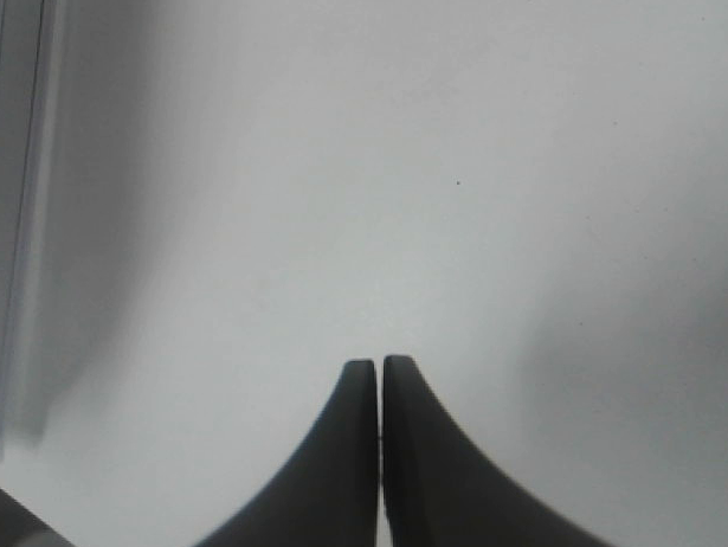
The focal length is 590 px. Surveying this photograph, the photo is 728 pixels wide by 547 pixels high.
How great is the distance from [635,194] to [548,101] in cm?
4.6

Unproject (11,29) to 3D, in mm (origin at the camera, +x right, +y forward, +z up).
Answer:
(-178, 297, 124)

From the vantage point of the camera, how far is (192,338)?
0.26 m

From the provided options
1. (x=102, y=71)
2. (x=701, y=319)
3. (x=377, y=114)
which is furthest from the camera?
(x=102, y=71)

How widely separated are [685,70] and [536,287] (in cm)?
9.1

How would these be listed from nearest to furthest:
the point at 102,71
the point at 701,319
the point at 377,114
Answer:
the point at 701,319 < the point at 377,114 < the point at 102,71

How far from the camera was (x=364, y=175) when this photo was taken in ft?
0.78

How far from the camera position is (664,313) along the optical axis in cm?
20.4

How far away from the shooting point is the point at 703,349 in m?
0.20

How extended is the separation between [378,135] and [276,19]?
75 mm

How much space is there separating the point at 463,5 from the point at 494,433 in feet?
0.54

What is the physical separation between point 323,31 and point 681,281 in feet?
0.56

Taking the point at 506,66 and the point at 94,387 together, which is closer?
the point at 506,66

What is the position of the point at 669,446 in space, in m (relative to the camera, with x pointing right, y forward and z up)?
(0.102, 0.202, -0.058)

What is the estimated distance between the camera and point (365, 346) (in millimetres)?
234

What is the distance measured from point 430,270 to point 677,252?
8.5cm

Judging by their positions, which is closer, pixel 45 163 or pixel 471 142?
pixel 471 142

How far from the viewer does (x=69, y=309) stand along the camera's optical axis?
0.924 feet

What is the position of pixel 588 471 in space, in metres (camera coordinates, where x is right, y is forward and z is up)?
(0.078, 0.209, -0.068)

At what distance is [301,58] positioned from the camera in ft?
0.83

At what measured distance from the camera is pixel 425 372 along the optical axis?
0.743 feet

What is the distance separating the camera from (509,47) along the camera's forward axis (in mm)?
223
